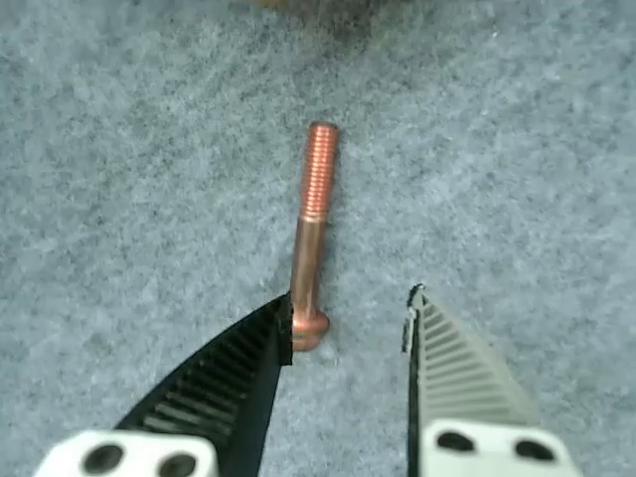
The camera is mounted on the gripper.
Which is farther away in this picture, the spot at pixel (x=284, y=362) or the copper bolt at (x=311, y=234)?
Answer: the copper bolt at (x=311, y=234)
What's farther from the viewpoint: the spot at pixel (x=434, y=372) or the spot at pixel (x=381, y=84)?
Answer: the spot at pixel (x=381, y=84)
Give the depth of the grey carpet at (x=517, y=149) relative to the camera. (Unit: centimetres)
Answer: 13.9 cm
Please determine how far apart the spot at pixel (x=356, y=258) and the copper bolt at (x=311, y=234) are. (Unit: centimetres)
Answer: 2.1 cm
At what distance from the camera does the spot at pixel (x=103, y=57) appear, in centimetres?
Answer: 13.8 cm
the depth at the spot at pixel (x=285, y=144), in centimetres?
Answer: 14.3 cm
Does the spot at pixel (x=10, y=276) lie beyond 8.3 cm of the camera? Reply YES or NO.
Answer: YES
